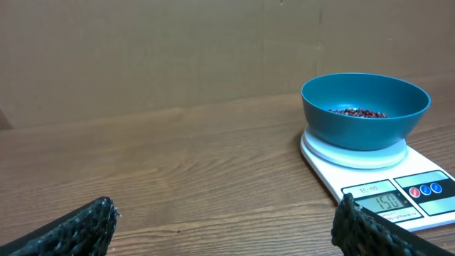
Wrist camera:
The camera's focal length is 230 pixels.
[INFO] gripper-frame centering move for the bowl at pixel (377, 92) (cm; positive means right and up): 25.5, -4.6
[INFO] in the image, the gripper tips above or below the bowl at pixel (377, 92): below
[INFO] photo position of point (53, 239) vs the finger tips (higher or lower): lower
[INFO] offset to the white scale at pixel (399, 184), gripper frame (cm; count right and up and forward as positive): 21.5, -11.8, 15.8
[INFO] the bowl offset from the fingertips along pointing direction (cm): 31.0
